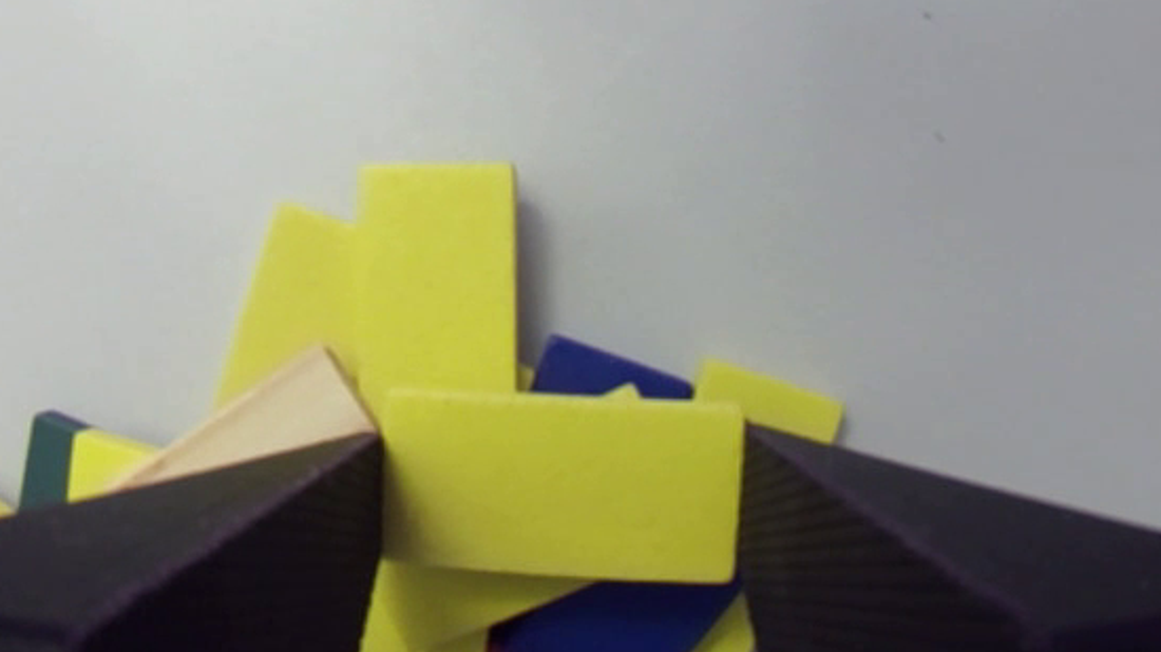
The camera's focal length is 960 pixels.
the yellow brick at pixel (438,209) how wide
about 21 mm

